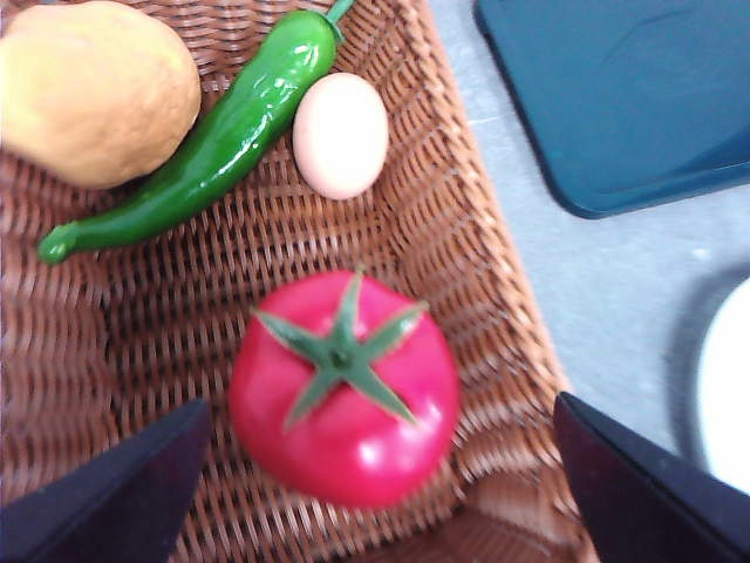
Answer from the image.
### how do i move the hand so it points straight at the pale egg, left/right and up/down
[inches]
left: 0.8, up: 2.0

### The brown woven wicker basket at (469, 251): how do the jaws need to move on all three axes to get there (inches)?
right: 1.3, up: 0.3, forward: 4.1

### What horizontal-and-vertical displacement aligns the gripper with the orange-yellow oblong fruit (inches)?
left: 4.0, up: 2.7

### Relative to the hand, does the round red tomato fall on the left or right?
left

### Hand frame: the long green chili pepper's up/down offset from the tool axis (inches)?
up: 1.8

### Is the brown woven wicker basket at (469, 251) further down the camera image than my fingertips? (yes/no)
no

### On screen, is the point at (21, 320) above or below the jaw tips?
above

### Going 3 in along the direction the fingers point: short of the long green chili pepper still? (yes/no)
yes

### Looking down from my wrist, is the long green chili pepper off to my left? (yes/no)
yes

